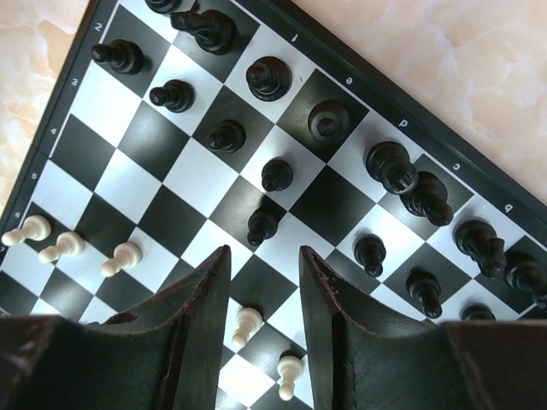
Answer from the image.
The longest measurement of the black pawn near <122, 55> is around 2.4 cm.
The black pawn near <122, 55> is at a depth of 15.7 cm.
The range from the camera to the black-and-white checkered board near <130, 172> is 18.5 cm.
